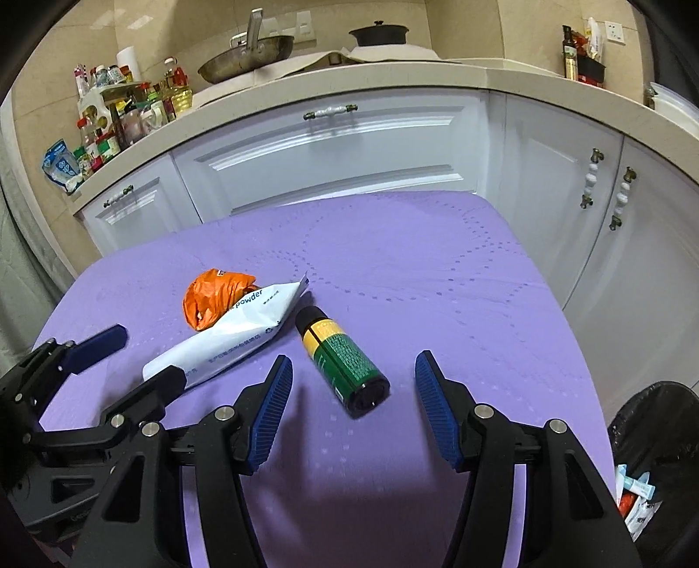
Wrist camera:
How far does the surface at (185, 127) sit from the surface at (311, 90)?

0.294 m

Distance between the surface at (371, 501) and the surface at (169, 119) please

1.016 m

Which is the more faraway one, the surface at (233, 208) or the surface at (259, 96)?

the surface at (233, 208)

how far apart the surface at (233, 208) and the surface at (358, 494)

0.682 m

Give me the depth of the surface at (358, 494).

0.097 m

depth of the surface at (311, 90)

0.442 m

